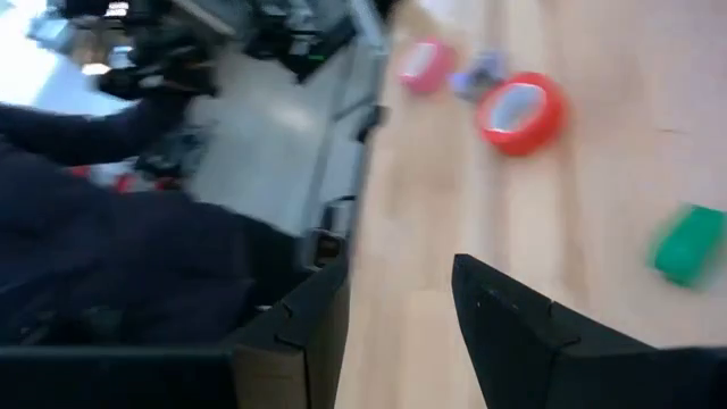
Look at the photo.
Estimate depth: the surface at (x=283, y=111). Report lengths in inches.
Approximately 146.3 inches.
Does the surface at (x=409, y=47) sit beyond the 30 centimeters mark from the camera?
Yes
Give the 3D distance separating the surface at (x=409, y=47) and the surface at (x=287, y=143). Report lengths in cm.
I'd say 292.2 centimeters.
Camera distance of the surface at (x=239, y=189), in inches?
Looks like 149.1 inches.
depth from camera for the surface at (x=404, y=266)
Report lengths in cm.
It's 33.7 centimeters away.
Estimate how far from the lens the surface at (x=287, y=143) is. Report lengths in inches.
It's roughly 129.8 inches from the lens.
